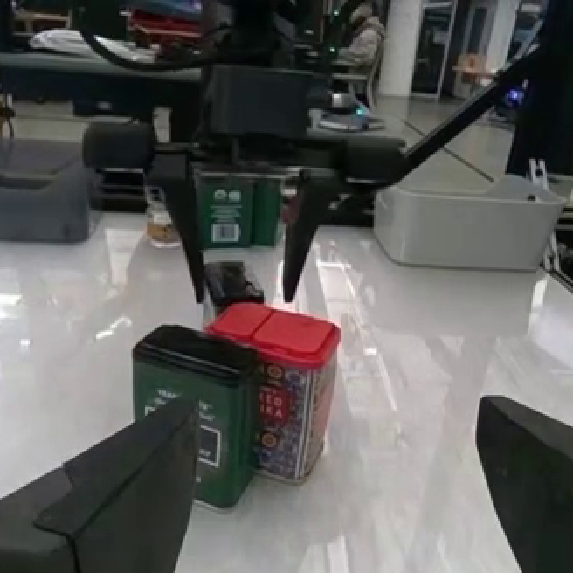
- end effector to the red-topped paprika tin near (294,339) axial: 17.2cm
- the red-topped paprika tin left-right offset relative to the gripper: left 0.8cm
